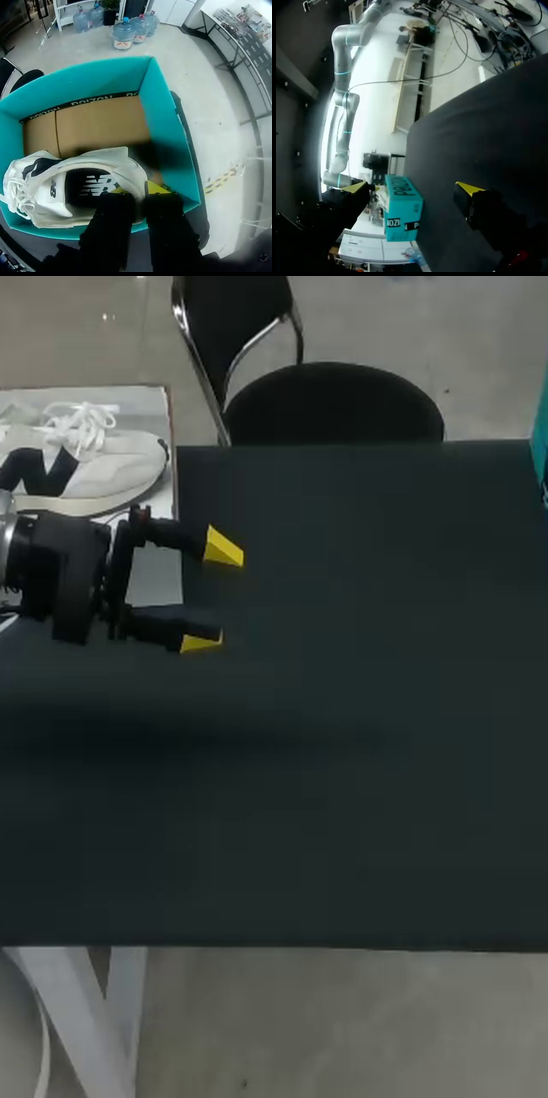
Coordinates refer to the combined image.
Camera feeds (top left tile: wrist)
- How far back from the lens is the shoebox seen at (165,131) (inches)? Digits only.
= 9.0
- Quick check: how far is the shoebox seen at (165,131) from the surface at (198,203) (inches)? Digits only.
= 5.9
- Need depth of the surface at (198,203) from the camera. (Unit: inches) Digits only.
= 6.1
